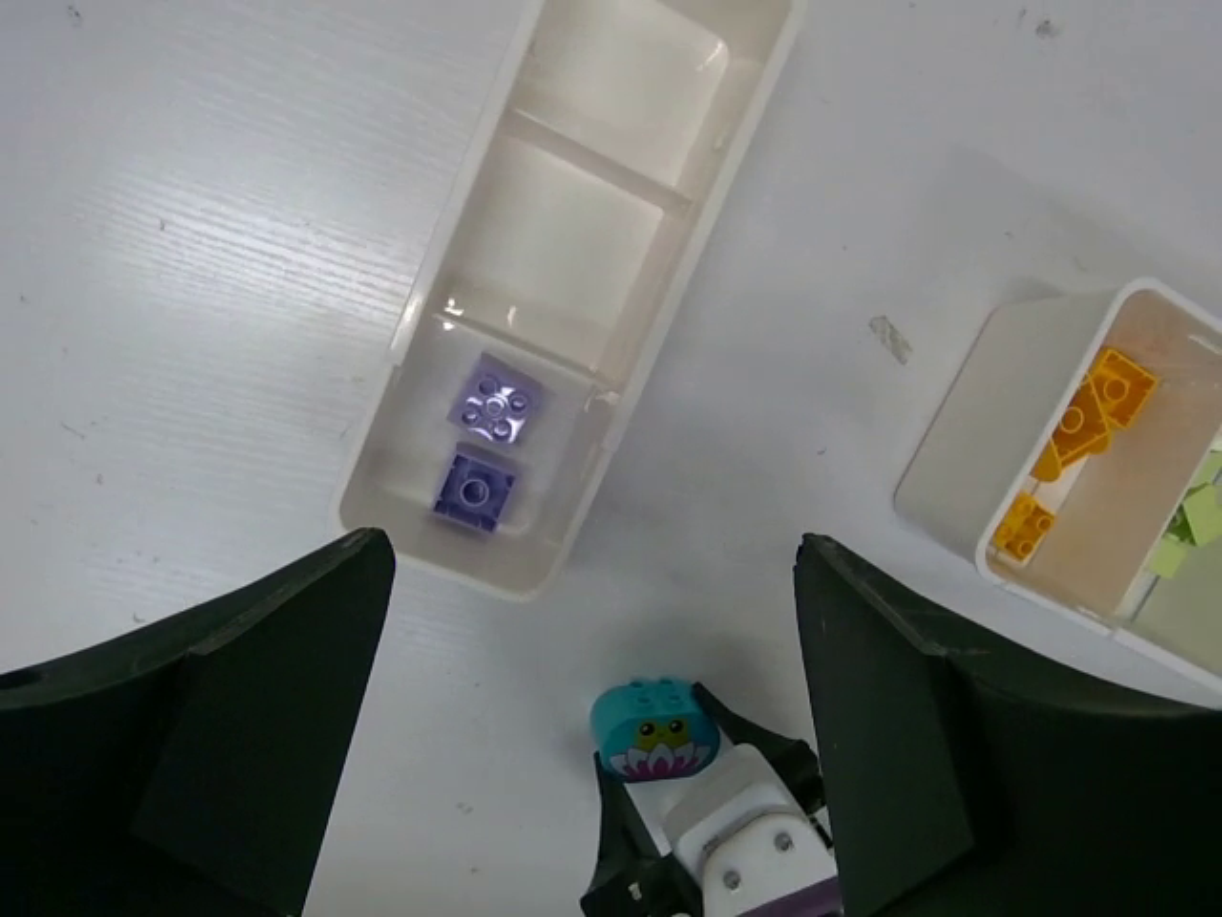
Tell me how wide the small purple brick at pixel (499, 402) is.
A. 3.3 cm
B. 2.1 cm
A
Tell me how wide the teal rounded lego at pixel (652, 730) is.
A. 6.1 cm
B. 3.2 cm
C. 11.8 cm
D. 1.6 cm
A
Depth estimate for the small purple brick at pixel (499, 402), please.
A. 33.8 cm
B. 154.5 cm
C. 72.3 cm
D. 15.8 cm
A
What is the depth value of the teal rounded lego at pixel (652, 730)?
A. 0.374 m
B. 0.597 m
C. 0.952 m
A
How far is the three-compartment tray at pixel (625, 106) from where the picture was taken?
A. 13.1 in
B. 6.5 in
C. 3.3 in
A
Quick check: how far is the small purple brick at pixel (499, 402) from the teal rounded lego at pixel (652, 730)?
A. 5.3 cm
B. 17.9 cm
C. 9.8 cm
B
